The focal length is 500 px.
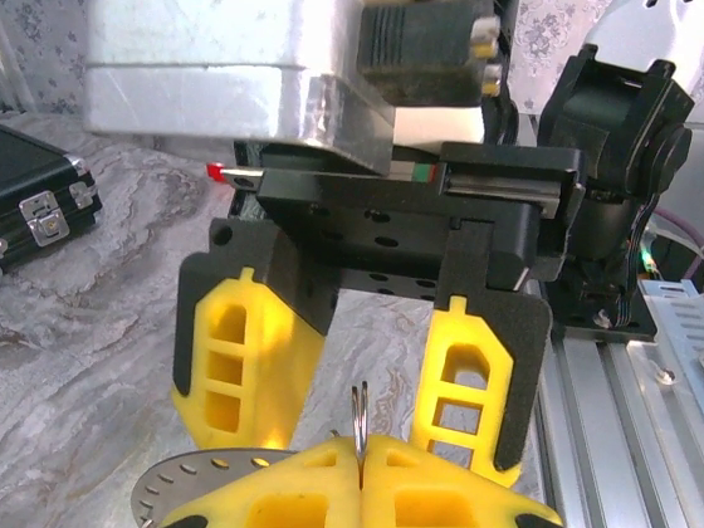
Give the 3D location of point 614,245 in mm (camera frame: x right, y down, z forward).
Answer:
(192, -13, 361)

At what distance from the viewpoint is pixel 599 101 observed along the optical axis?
309mm

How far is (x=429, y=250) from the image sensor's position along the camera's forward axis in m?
0.133

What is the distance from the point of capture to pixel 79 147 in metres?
0.588

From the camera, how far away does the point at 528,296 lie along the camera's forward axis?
0.108m

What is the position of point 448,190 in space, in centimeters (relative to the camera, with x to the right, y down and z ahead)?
(2.4, -1.8, 12.3)

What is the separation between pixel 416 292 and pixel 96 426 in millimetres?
225

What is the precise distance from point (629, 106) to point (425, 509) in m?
0.304

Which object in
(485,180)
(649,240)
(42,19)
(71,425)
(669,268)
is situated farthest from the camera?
(42,19)

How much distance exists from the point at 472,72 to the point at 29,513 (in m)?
0.292

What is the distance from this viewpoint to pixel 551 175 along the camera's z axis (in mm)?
115

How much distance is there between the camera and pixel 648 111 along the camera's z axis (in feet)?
0.946

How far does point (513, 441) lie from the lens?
0.352ft

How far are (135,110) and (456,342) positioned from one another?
0.258 feet

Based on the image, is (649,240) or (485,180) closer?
(485,180)

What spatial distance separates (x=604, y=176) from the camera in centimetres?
31.6

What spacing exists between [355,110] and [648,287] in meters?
0.386

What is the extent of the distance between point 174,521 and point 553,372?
29.7 cm

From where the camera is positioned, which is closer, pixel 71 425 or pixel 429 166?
pixel 429 166

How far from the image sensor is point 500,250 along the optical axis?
111 millimetres

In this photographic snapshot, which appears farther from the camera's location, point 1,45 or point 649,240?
point 1,45

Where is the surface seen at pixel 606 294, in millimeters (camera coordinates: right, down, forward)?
(182, 22, 351)

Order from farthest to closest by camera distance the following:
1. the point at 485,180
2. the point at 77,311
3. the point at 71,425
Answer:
1. the point at 77,311
2. the point at 71,425
3. the point at 485,180
